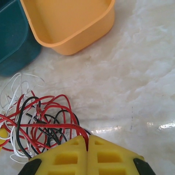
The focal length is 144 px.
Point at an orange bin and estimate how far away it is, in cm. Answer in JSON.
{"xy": [74, 36], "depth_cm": 23.9}
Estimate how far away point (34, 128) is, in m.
0.292
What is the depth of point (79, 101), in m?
0.279
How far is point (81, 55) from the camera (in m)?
0.300
